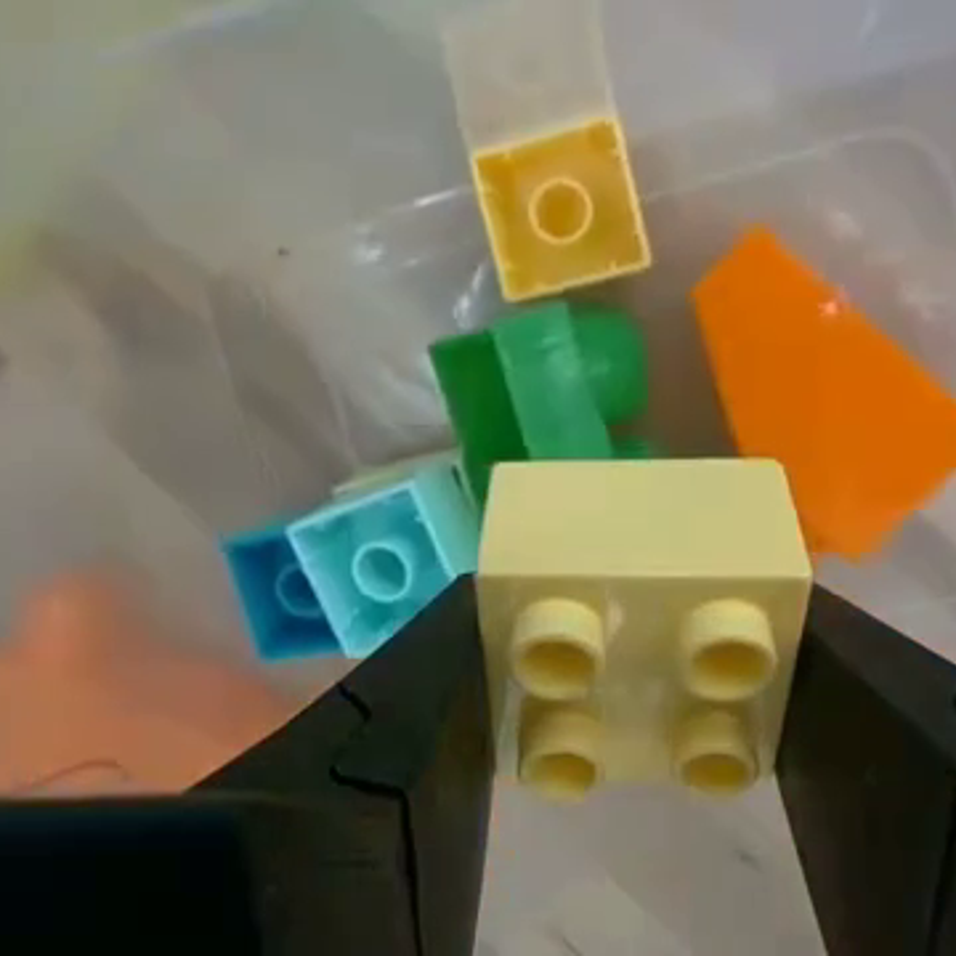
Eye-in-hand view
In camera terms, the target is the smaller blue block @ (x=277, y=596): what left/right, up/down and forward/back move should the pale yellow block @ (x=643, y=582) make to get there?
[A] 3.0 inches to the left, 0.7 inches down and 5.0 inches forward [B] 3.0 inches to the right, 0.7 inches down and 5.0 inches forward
A
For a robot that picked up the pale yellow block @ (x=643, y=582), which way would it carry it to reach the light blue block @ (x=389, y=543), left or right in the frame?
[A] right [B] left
B
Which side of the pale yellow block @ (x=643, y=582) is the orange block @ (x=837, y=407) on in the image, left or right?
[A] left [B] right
B
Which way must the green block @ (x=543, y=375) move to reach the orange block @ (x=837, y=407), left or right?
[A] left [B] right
B
